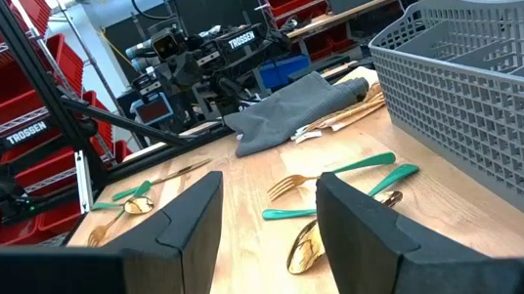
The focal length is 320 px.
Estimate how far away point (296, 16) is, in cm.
349.4
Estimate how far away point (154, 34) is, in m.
0.63
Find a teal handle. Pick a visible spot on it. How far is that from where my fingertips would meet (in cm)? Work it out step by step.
Where the fingertips would meet: at (270, 182), depth ≈ 10.9 cm
Teal handle: at (409, 169), depth ≈ 36.8 cm
Forward = object depth - fingertip depth = 36.8 - 10.9 = 25.9 cm
Right of the fingertips ≈ 18.8 cm
Down from the fingertips ≈ 2.9 cm
Straight-line distance = √(forward² + right² + down²) = √(25.9² + 18.8² + 2.9²) = 32.1 cm
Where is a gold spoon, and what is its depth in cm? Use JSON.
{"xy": [307, 253], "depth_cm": 32.9}
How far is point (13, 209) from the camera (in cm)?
80.9
